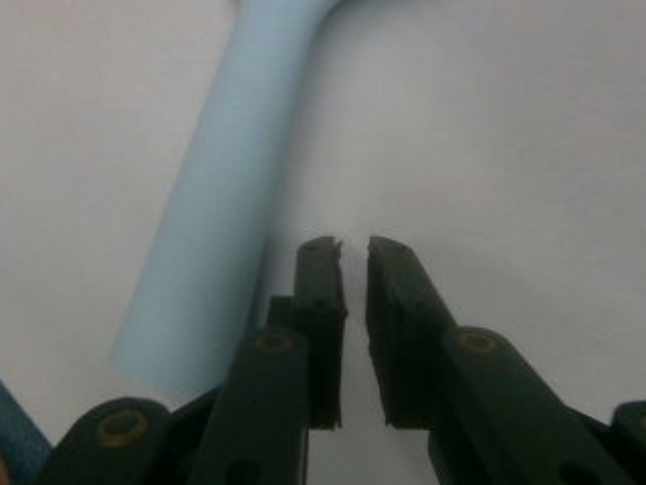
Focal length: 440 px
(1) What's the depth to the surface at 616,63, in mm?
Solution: 122 mm.
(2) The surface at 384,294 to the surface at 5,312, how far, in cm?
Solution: 12.1 cm.
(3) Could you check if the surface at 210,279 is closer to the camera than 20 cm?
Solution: Yes.
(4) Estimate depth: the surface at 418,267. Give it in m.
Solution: 0.088 m.
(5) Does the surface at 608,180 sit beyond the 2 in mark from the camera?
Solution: Yes.
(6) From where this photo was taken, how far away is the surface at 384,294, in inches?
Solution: 3.3 in.
